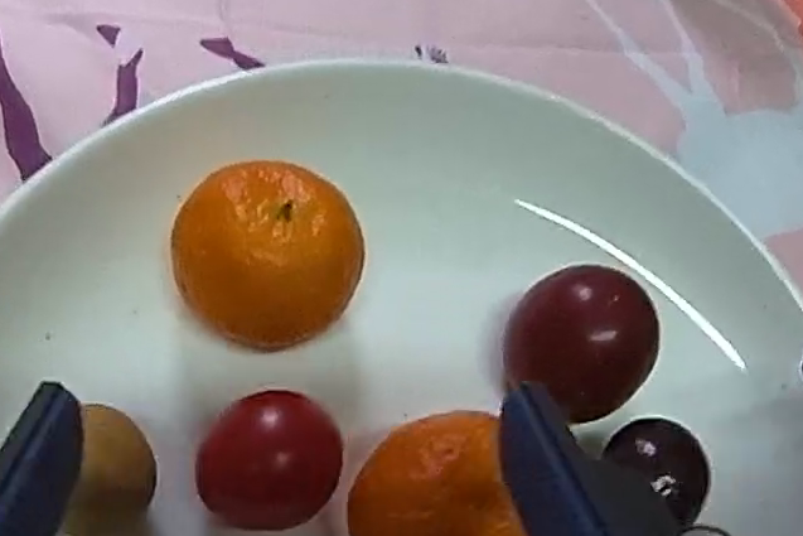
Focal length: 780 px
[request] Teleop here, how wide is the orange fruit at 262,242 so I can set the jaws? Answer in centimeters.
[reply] about 4.4 cm
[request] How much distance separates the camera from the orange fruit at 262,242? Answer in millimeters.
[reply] about 169 mm
